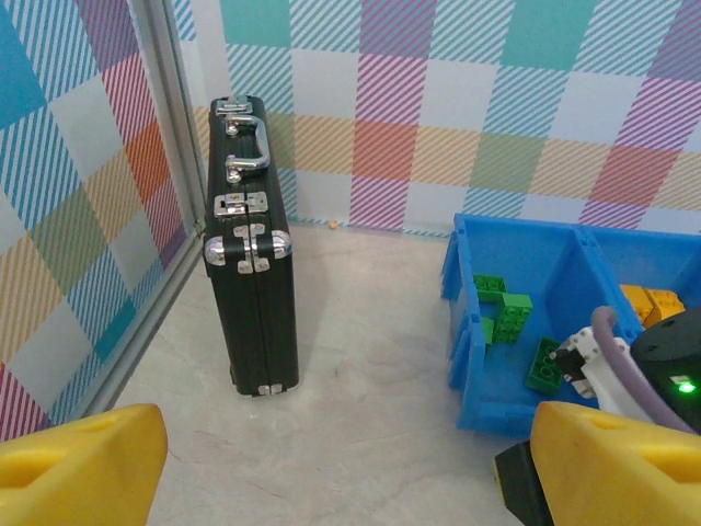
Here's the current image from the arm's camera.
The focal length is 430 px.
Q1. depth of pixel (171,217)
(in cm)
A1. 66.7 centimetres

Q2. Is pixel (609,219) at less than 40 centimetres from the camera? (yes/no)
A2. No

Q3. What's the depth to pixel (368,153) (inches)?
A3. 24.8 inches

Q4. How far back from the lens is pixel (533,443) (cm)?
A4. 9.4 centimetres

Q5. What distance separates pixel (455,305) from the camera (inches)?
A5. 20.3 inches

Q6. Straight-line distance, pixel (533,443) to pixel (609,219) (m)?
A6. 0.667 metres

